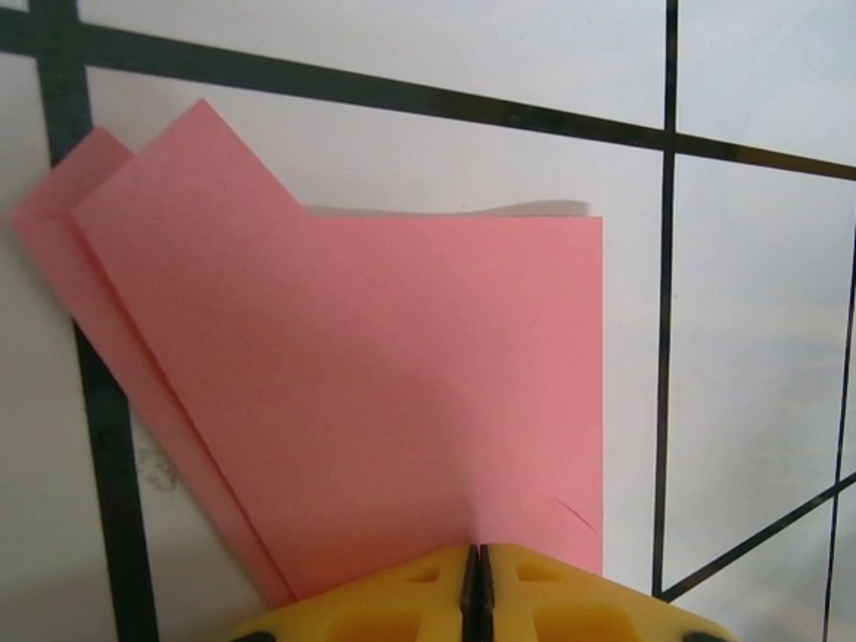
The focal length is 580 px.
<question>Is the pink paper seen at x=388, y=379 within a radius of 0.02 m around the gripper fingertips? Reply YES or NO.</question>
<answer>NO</answer>
